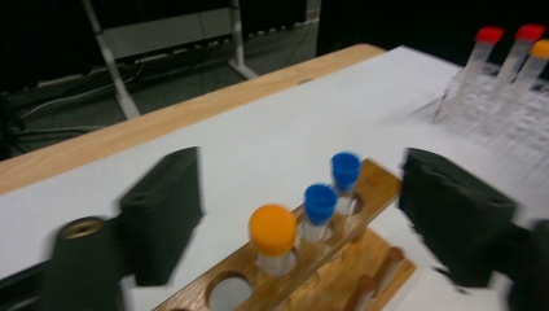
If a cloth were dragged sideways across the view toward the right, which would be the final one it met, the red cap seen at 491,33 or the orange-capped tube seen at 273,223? the red cap
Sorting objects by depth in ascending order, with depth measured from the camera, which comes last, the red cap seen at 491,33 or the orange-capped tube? the red cap
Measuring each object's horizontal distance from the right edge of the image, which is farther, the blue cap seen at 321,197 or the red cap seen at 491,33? the blue cap
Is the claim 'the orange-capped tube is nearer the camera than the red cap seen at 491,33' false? no
